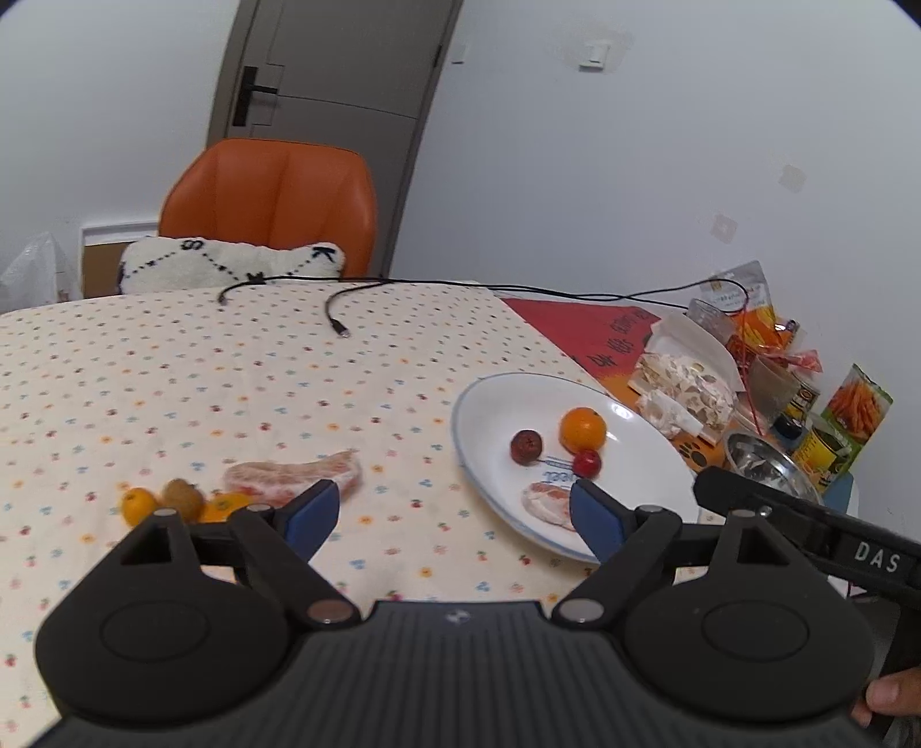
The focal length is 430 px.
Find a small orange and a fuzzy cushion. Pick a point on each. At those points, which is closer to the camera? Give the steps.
Small orange: at (583, 430), depth: about 34.0 cm
Fuzzy cushion: at (158, 263), depth: about 63.4 cm
Compare the depths: 34.0 < 63.4
Closer to the camera: small orange
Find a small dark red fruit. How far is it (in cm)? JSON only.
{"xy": [586, 463], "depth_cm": 32.2}
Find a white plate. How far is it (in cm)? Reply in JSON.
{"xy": [640, 468], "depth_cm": 34.4}
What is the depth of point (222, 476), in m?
0.240
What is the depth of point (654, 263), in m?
0.895
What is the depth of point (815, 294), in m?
0.592
